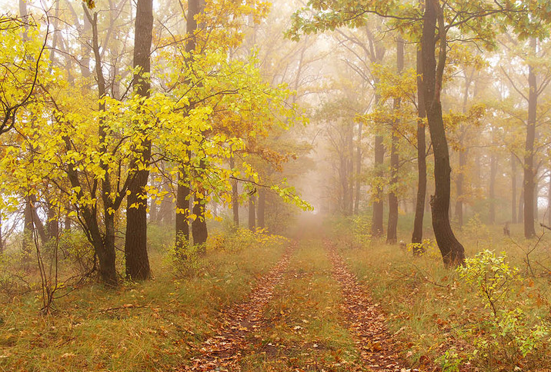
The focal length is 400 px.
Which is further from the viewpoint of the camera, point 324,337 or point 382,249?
point 382,249

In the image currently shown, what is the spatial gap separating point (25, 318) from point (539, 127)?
30.7m

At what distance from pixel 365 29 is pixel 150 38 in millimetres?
11870

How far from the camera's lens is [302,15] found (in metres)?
10.2

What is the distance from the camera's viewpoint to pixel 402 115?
13008 millimetres

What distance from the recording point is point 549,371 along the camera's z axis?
411cm

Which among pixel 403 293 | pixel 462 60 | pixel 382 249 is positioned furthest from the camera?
pixel 382 249

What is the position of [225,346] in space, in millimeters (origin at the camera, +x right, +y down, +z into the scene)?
(-764, 2479, 6279)

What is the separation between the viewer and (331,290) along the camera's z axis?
31.0ft

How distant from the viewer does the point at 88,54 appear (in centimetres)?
1672

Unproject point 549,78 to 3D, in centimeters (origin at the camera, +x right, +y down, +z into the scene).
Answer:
(1190, -466, 1696)

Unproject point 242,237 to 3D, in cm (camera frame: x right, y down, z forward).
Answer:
(-127, 194, 1531)

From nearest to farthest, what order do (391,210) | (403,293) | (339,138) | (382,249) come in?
(403,293) → (382,249) → (391,210) → (339,138)

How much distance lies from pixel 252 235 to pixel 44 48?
1083cm

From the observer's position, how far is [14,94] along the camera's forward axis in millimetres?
6950

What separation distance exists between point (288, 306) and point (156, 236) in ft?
34.5

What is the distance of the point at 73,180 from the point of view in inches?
293

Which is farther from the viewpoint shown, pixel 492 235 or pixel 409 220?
pixel 409 220

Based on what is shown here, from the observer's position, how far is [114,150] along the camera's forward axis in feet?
24.5

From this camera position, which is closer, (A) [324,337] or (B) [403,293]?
(A) [324,337]

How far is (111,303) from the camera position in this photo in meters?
7.12

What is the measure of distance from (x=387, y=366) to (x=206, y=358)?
252 cm

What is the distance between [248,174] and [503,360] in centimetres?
433
